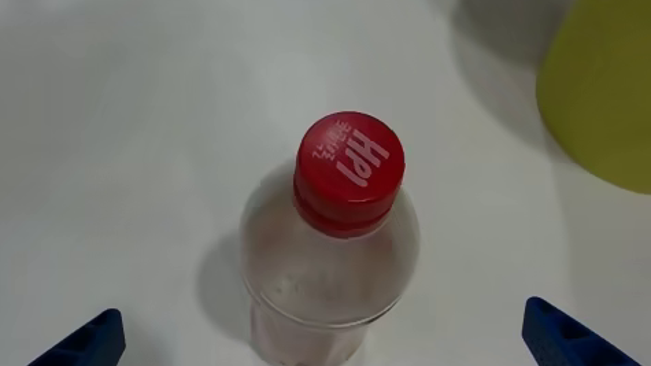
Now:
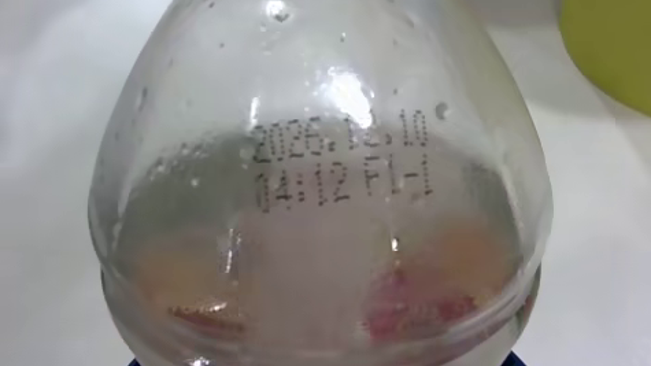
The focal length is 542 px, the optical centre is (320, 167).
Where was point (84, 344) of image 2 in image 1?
[76, 155]
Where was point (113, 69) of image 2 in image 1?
out of view
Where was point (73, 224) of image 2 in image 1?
[99, 63]
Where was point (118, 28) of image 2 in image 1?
out of view
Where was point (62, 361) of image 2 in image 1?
[53, 160]
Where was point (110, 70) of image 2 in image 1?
out of view
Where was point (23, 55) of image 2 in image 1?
out of view
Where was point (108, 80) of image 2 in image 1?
out of view
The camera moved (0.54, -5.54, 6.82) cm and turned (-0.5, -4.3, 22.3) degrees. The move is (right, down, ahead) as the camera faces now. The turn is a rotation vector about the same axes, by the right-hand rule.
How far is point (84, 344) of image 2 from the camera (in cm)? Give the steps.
Same point in image 1: (76, 155)
Lens distortion: small
With the camera's turn undone = (76, 155) rotated by (0.5, 4.3, -22.3) degrees = (135, 234)
Parallax in y = 234 - 344 = -110 px
Pixels from centre = 234 - 167 = 67 px
Depth = (focal length · move down - pixels from centre · move ahead) / parallax = (542 · (-5.54) - 67 · 6.82) / (-110) = (-3002.68 - 456.94) / (-110) = -3459.62 / (-110) = 31.5 cm
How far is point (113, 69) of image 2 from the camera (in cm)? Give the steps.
Same point in image 1: out of view, so can't triangulate
Estimated depth ≈ 40.1 cm
